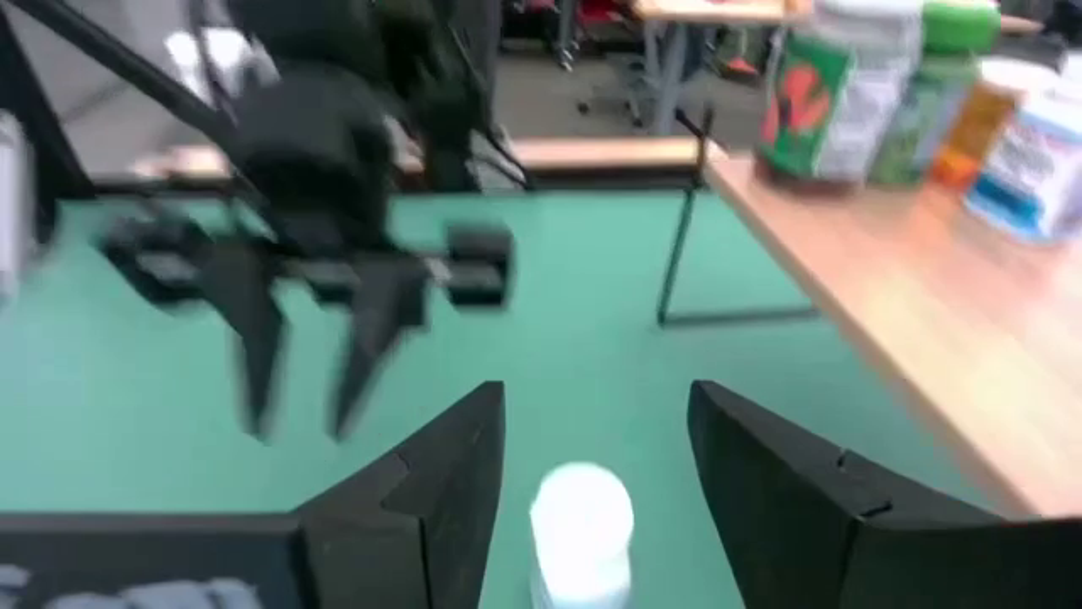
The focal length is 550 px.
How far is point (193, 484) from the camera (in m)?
0.309
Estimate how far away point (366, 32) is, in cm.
25.4
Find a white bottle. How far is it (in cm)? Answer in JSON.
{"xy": [580, 510], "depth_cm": 22.1}
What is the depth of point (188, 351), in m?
0.392
